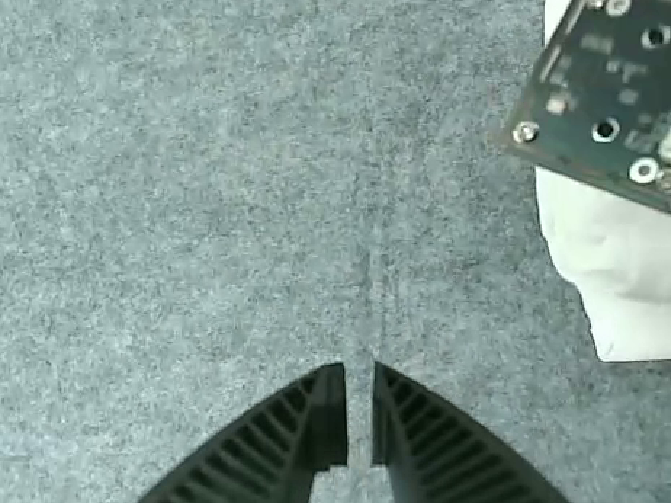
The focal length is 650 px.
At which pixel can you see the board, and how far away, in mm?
[649, 67], 132 mm

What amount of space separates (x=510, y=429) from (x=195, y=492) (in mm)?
184

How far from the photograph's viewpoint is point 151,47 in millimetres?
299

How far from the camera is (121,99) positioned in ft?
0.988

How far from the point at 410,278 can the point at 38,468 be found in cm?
18.9

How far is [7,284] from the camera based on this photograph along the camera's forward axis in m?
0.311

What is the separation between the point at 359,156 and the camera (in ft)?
0.892

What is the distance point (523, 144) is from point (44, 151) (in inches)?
9.44

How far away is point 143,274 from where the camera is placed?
0.295 meters

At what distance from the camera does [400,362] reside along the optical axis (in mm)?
264

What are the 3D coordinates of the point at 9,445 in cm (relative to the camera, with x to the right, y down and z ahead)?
(-14.7, 8.8, 30.6)

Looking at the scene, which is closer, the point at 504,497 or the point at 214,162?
the point at 504,497

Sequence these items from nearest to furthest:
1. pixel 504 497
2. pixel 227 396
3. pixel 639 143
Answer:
1. pixel 504 497
2. pixel 639 143
3. pixel 227 396

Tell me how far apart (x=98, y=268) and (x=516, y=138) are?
214 mm

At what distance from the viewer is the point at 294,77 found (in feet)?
0.925

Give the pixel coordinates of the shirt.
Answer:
[644,278]

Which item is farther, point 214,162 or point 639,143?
point 214,162

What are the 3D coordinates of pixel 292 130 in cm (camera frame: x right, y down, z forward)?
(-1.8, -5.1, 28.0)

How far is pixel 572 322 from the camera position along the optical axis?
0.248 meters
